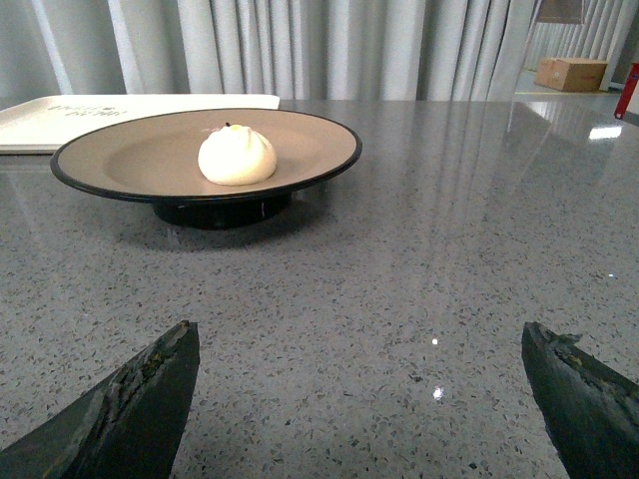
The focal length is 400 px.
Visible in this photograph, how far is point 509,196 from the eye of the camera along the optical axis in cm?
34.4

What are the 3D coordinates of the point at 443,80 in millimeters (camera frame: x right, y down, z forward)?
(219, -290, 699)

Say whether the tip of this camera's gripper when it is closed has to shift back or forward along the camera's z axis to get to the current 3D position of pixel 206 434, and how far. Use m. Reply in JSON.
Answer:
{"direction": "forward", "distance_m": 0.047}

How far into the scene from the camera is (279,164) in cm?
33.8

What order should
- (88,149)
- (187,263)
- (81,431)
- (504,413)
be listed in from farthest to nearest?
(88,149) > (187,263) > (504,413) > (81,431)

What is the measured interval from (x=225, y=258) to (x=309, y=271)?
5.6cm

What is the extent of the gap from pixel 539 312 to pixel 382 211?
0.141 metres

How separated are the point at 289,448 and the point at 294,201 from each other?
0.725 ft

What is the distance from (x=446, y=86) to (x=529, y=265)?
0.548 m

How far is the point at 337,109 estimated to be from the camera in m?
0.660

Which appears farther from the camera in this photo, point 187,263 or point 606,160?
point 606,160

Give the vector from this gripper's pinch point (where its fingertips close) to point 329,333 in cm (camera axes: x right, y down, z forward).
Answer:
(-0.3, 2.1, 9.4)

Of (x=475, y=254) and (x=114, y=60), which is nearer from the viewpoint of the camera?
(x=475, y=254)

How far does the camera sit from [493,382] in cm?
16.8

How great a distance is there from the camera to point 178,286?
227mm

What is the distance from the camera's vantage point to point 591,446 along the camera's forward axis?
7.7 centimetres

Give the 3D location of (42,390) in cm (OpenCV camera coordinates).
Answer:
(-11.6, 6.1, 16.4)

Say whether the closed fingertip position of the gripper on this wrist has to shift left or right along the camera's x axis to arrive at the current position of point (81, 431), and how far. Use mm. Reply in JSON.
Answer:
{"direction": "left", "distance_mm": 46}

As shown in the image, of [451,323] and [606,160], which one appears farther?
[606,160]

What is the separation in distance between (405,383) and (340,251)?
0.111m

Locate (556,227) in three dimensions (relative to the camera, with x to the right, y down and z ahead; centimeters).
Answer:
(17.6, -1.3, 29.3)

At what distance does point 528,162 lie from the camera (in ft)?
1.382

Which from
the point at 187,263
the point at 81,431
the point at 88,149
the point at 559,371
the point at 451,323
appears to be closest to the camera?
the point at 81,431

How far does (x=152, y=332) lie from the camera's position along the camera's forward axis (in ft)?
0.638

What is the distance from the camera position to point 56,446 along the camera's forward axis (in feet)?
0.196

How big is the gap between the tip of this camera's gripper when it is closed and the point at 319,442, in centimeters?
6.7

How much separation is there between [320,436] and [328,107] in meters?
0.610
